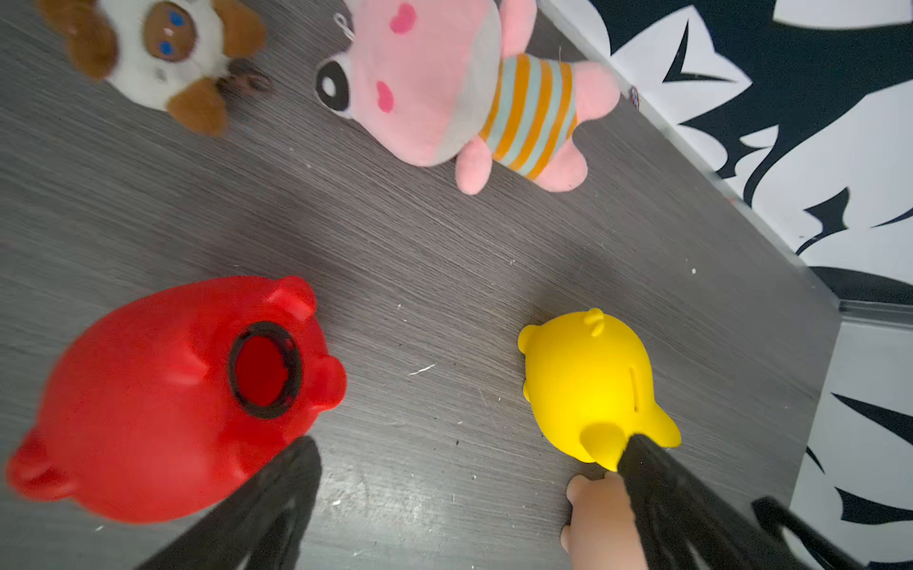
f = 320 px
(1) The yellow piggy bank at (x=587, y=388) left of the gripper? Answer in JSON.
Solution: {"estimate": false}
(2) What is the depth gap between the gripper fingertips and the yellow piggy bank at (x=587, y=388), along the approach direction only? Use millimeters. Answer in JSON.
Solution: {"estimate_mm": 114}
